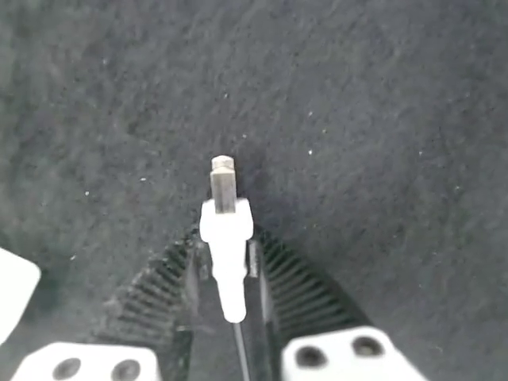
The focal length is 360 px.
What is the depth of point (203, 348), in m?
0.132
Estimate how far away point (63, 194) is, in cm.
11.0
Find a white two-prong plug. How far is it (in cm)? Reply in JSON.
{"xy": [224, 230], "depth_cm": 11.1}
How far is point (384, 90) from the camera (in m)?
0.110
